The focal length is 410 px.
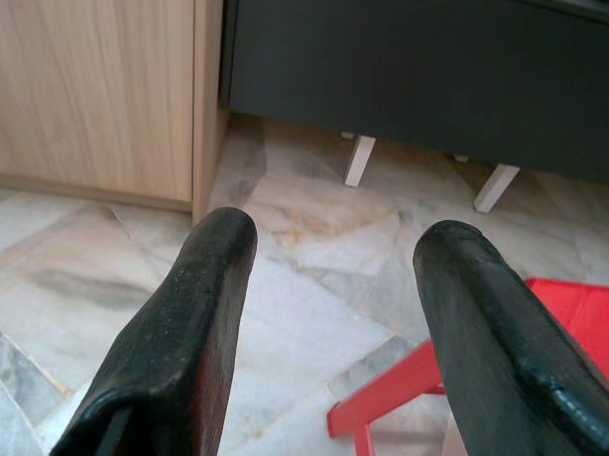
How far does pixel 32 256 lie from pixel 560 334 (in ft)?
2.98

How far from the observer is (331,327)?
31.91 inches

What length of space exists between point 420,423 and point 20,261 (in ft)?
2.62

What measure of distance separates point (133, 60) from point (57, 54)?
0.12 m

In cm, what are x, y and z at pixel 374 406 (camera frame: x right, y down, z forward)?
(9.3, 24.0, 54.1)

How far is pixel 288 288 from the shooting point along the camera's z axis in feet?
2.79

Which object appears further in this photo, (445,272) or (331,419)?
(331,419)

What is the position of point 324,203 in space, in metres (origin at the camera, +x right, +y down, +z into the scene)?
(0.052, -0.065, 1.063)

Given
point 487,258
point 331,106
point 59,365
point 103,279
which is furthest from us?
point 331,106

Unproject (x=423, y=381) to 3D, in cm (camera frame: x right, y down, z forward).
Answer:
(13.1, 17.0, 44.8)

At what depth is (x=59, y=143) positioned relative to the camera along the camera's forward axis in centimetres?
72.7

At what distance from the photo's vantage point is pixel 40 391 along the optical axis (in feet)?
2.04

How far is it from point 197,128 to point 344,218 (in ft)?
1.53

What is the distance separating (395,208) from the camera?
3.646 ft

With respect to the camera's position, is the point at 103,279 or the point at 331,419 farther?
the point at 103,279

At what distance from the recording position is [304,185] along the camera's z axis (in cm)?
109.4

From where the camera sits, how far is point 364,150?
1.04 meters

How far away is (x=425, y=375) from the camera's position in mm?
445

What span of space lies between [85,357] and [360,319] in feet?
1.68

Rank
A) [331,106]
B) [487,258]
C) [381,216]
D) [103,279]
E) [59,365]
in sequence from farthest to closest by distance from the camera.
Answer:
[381,216] → [331,106] → [103,279] → [59,365] → [487,258]

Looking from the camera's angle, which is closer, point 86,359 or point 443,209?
point 86,359

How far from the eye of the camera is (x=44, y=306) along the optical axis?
0.71 m

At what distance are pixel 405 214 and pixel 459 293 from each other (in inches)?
41.53
